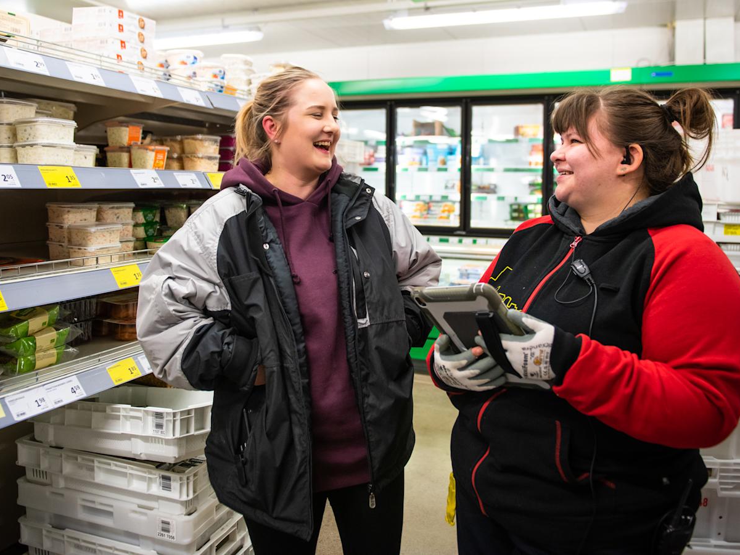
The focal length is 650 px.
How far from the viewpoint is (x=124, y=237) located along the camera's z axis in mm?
2604

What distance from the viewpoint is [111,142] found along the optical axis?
103 inches

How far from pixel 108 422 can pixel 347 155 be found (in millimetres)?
2999

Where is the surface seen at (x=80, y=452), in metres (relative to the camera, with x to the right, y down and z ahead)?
(-1.07, 0.64, 2.38)

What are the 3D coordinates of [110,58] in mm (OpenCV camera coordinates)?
(-961, -812, 2399)

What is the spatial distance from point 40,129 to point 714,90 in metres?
5.18

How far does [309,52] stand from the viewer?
26.5 ft

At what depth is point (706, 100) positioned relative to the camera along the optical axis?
55.8 inches

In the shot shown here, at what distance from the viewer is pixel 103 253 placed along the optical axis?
8.02ft

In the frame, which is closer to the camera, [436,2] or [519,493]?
[519,493]

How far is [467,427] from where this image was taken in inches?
60.2

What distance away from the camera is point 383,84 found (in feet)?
19.9

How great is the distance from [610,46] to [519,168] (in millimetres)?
1710

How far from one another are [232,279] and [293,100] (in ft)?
1.70

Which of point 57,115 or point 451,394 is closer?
point 451,394

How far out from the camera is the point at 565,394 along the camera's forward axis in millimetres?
1237

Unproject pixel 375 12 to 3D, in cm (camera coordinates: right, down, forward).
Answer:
(6, -260, 643)

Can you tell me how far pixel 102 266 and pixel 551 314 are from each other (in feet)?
5.20

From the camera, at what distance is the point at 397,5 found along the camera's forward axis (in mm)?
6002

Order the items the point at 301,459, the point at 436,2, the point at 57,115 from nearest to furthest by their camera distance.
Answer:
the point at 301,459, the point at 57,115, the point at 436,2

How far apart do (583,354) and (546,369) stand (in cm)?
7

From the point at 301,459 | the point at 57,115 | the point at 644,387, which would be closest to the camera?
the point at 644,387

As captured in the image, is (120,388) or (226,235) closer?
(226,235)
